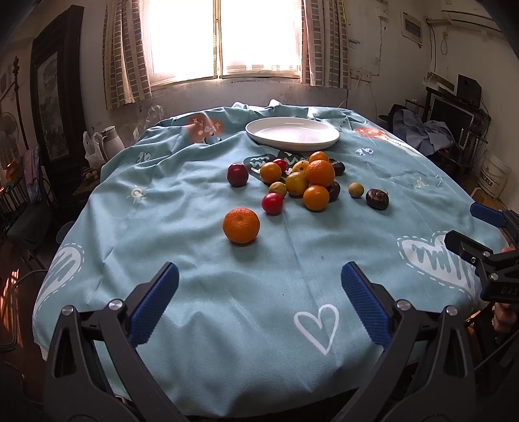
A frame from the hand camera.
**Question:** After swapping the dark wrinkled fruit near 377,198 with the orange near 240,226, is the dark wrinkled fruit near 377,198 on the left or right side of the orange near 240,226, as seen by the camera?
**Answer:** Left

**Question:** To find the dark wrinkled fruit near 377,198 in a copy of this photo rotated 180 degrees, should you look on the left or right?
**Answer:** Left

